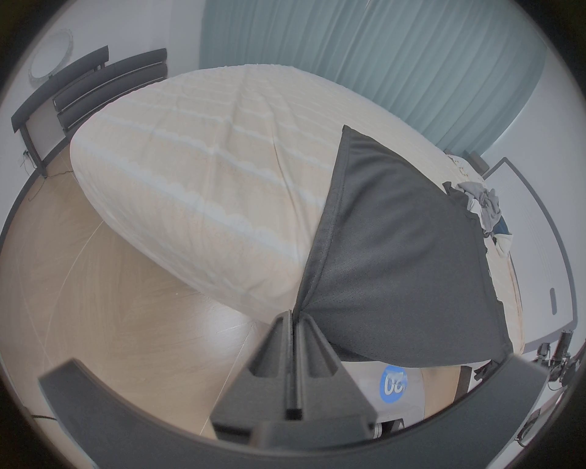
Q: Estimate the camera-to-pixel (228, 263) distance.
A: 0.147 m.
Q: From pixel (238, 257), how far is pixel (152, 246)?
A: 0.162 m.
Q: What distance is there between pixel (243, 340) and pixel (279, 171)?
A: 0.497 m.
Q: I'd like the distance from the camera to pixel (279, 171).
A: 0.193 m.
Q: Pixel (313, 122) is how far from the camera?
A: 0.301 m.
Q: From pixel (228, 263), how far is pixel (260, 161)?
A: 0.133 m.
